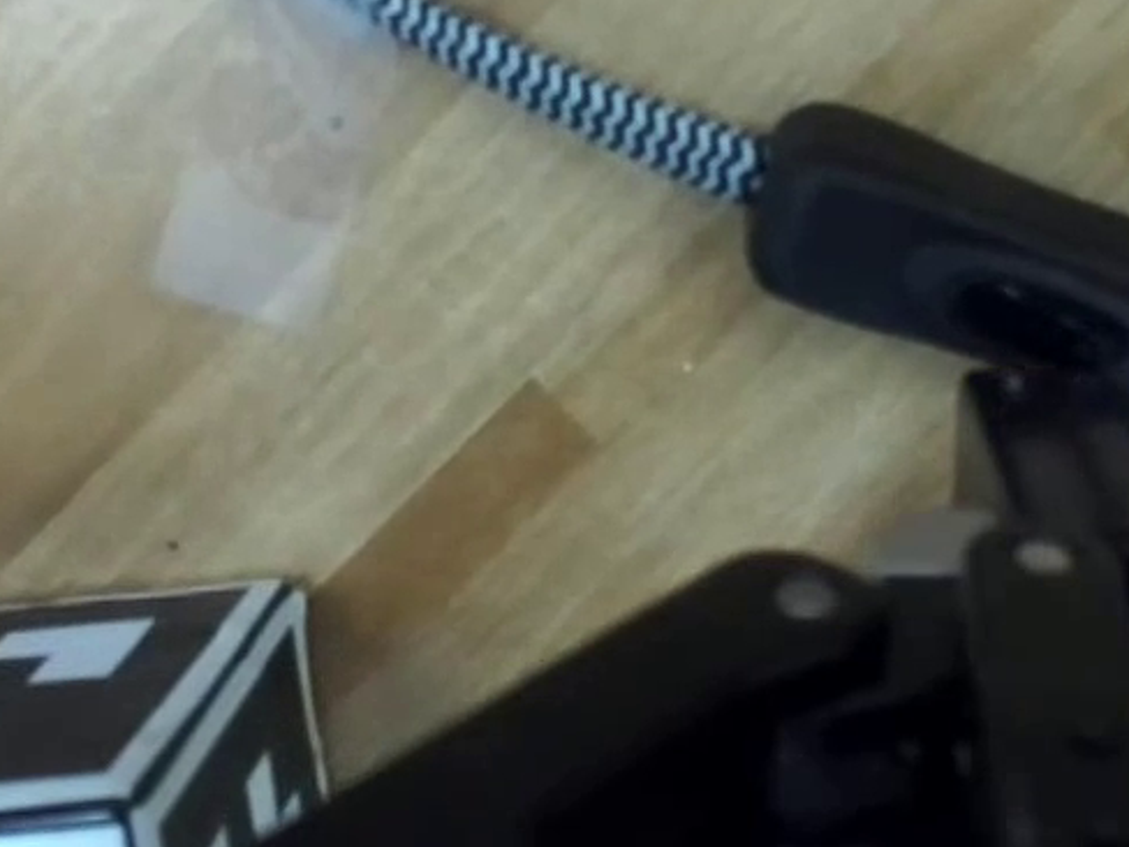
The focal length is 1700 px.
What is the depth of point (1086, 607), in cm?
11.9
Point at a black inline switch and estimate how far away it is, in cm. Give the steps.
Location: (905, 241)
Edge pixels: (1004, 364), (1065, 194)
Span in the image = √((1065 - 1004)² + (364 - 194)²) = 181 px
Physical span ≈ 1.8 cm
Distance = focal length × physical span / span in the image = 1700 × 1.8 / 181 = 16.9 cm
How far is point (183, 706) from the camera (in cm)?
14.7
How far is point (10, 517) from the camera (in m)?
0.183
